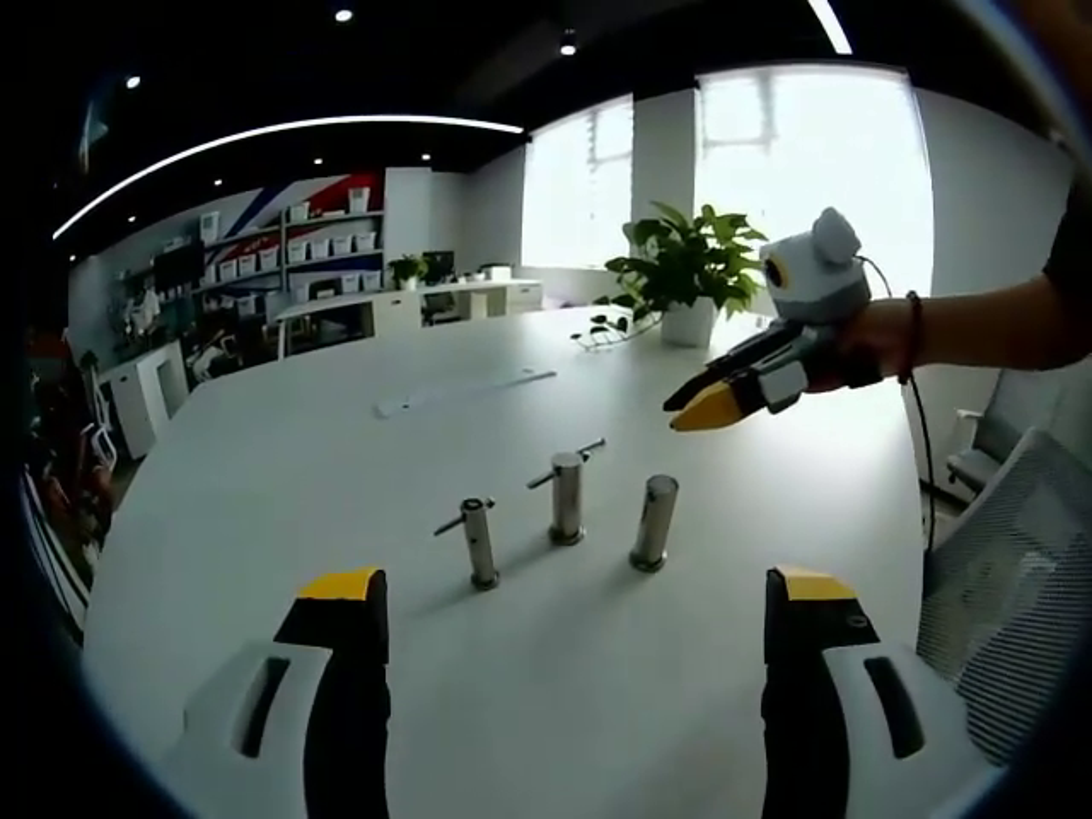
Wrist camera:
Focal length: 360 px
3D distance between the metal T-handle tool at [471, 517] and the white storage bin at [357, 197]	218.4 inches
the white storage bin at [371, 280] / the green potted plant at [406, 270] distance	76.1 inches
